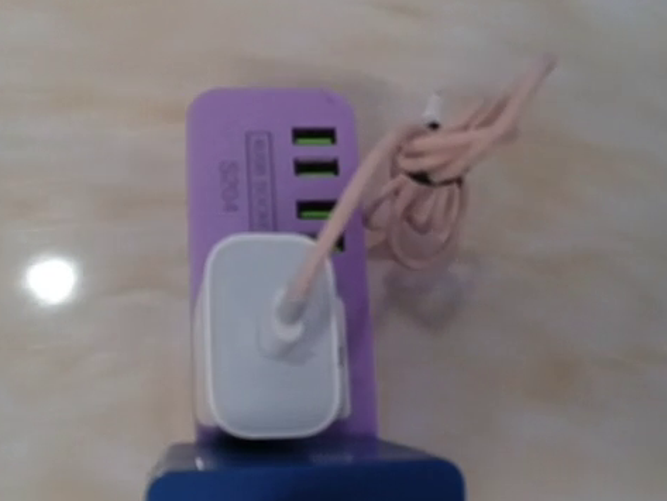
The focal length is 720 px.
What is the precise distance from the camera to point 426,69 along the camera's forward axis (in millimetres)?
248

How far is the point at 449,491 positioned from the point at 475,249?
0.123m

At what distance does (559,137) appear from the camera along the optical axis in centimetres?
25.4

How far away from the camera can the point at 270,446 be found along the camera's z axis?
14.5cm

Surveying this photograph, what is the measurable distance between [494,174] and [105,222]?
0.130m

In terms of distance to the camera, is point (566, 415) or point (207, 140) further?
point (566, 415)

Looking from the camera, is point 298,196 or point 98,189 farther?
point 98,189

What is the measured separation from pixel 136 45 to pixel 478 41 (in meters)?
0.121

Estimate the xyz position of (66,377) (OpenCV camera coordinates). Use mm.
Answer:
(-79, 38, 203)

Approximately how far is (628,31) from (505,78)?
0.063 m

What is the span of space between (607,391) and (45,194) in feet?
0.647

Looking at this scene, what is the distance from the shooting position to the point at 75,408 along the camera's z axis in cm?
20.2

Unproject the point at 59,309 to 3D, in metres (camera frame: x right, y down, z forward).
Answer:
(-0.082, 0.018, 0.207)

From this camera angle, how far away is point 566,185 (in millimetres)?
251

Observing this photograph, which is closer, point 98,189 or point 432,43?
point 98,189

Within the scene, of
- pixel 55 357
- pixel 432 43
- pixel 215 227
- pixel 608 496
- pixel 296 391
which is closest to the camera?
pixel 296 391

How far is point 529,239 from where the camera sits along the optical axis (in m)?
0.243

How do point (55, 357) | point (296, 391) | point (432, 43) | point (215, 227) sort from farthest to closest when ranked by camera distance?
point (432, 43), point (55, 357), point (215, 227), point (296, 391)

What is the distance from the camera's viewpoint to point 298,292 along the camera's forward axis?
14.0 centimetres

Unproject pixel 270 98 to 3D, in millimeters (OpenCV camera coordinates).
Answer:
(-17, -41, 191)

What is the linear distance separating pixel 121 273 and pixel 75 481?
0.211 feet

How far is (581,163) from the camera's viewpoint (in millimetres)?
254

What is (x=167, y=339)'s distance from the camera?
0.212 meters
